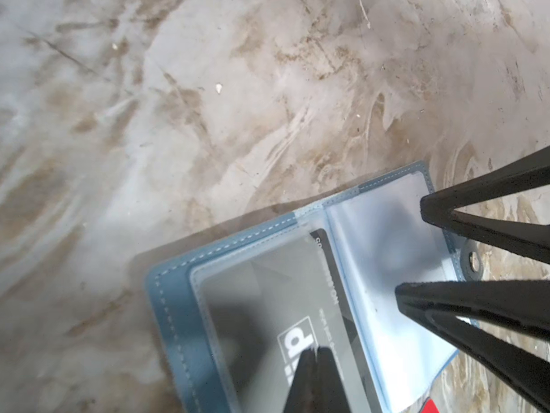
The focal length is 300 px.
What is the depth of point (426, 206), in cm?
15.6
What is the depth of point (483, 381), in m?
0.190
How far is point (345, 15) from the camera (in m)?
0.174
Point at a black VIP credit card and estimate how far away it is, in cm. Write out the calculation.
Position in the image: (274, 301)
Opposite edges: (228, 372), (357, 332)
Span in the image = √((357 - 228)² + (372 - 332)²) = 135 px
Real span ≈ 5.8 cm
Distance from the camera = focal length · real span / span in the image = 300 · 5.8 / 135 = 12.9 cm
